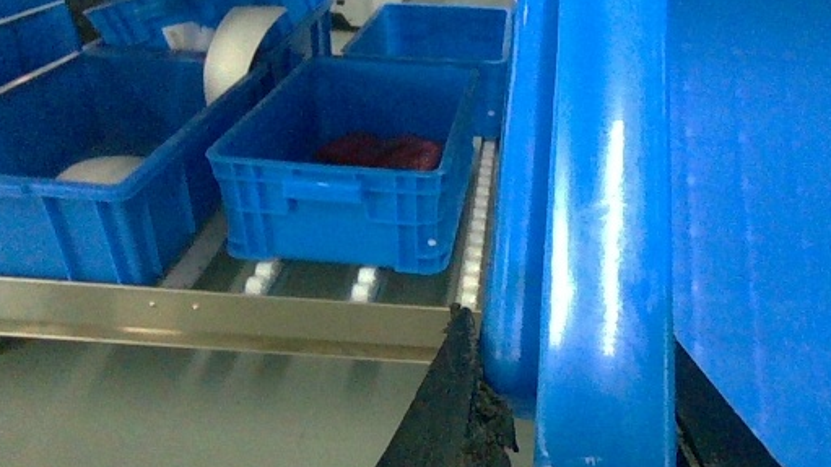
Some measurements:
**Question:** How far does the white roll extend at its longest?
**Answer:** 7 inches

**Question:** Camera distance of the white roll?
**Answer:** 46 inches

